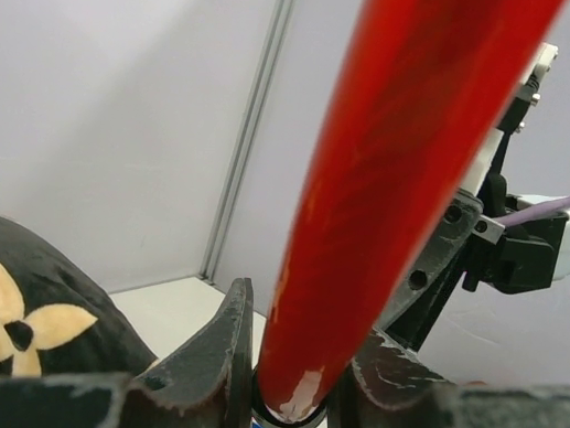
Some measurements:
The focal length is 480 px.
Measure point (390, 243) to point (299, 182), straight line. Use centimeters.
96.5
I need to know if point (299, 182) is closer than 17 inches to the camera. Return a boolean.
false
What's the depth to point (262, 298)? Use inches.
42.8
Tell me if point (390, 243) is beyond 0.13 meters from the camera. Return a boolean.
false
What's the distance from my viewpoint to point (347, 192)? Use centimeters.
6.1
